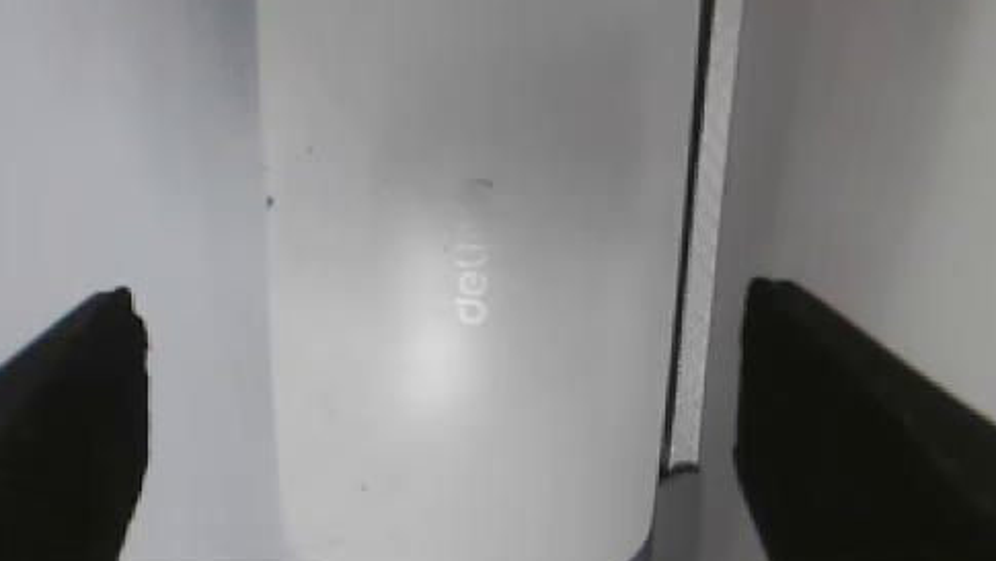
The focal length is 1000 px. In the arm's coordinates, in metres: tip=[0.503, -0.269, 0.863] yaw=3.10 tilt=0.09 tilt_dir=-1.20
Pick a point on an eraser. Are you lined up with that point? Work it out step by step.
Eraser: pixel (473, 179)
Where the gripper would land: (442, 216)
Gap right in the picture ≈ 0.005 m
Gap up in the picture ≈ 0.006 m
Picture right, in the arm's axes = (cos(yaw), sin(yaw)) = (cos(3.10), sin(3.10)) = (-0.999, 0.042)
Picture up, in the arm's axes = (-sin(yaw), cos(yaw)) = (-0.042, -0.999)
Move = gap right × picture right + gap up × picture up = 0.005 × (-0.999, 0.042) + 0.006 × (-0.042, -0.999) = (-0.005, -0.006) m
Target = tip + move = (0.503, -0.269) + (-0.005, -0.006) = (0.498, -0.275) m
Length of the move = √((-0.005)² + (-0.006)²) = 0.008 m
Lined up (within 0.02 m)? 0.008 < 0.02, so yes
